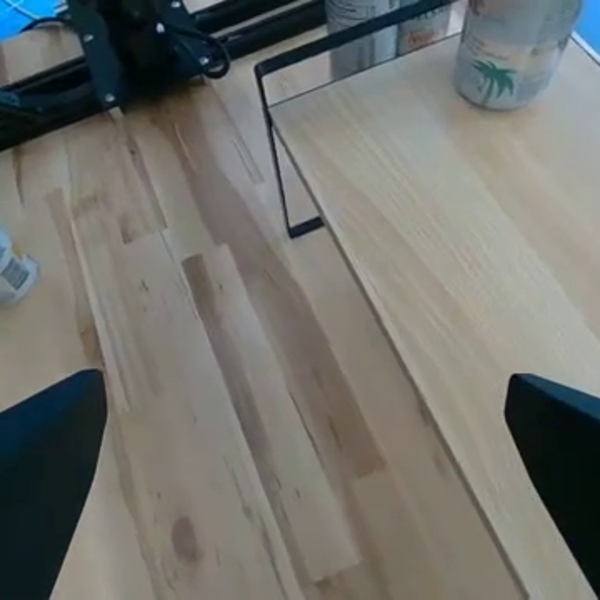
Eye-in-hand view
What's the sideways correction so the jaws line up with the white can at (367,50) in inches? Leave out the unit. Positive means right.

+2.2

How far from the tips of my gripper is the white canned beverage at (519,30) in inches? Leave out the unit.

10.1

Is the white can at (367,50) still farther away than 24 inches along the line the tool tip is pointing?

No.

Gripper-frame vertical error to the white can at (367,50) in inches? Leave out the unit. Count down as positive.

-3.4

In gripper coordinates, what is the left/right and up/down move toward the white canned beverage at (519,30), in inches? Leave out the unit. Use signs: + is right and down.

(+4.6, -3.5)

